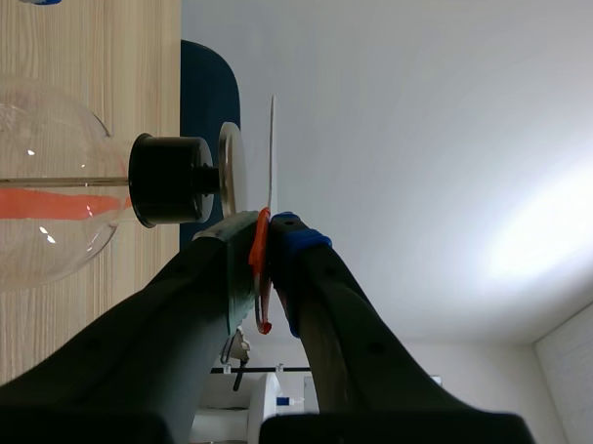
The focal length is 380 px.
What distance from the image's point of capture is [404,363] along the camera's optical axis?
64 millimetres

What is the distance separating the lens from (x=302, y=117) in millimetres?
1141

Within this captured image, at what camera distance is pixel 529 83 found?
1.035 metres

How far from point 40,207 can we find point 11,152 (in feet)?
0.070

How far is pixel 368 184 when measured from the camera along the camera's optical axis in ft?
4.407

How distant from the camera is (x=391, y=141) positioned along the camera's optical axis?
1198mm

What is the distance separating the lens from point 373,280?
1.840 m

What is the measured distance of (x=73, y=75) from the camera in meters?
0.297

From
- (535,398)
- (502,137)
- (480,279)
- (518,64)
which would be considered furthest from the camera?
(535,398)

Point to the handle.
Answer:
(261,247)

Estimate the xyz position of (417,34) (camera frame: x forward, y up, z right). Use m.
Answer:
(0.948, 0.477, 0.308)

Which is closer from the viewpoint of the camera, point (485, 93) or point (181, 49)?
point (181, 49)

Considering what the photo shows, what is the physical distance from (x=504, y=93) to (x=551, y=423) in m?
2.107

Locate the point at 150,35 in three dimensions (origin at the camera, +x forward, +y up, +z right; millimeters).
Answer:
(449, 222, -173)

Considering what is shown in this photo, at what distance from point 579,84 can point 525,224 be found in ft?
2.028

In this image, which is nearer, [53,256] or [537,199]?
[53,256]

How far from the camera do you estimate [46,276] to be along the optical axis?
0.511ft

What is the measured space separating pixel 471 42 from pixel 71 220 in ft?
3.540
